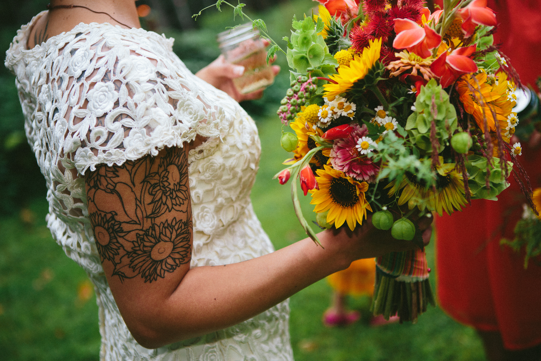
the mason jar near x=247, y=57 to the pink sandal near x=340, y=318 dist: 35.4 inches
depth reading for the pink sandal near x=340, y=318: 57.6 inches
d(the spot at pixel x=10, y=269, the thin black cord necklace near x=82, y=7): 64.0 inches
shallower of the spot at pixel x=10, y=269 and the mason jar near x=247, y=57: the mason jar near x=247, y=57
